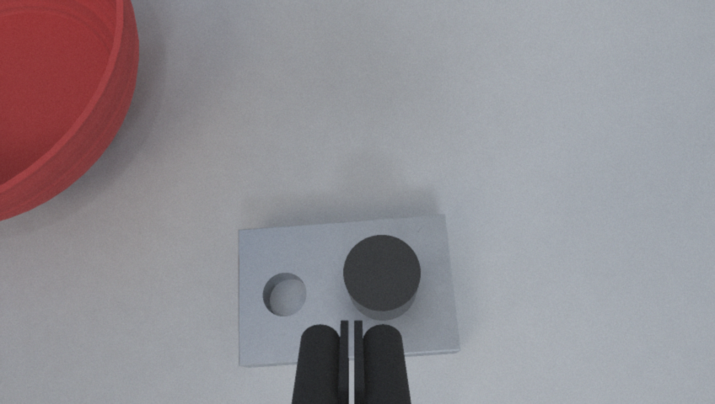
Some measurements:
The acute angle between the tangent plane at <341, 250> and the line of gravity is 90 degrees.
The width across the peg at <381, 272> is 2 centimeters.
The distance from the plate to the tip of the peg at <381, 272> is 2 centimeters.
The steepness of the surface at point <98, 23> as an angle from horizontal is 44 degrees.
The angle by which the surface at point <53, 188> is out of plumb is 15 degrees.
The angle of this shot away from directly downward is 18 degrees.
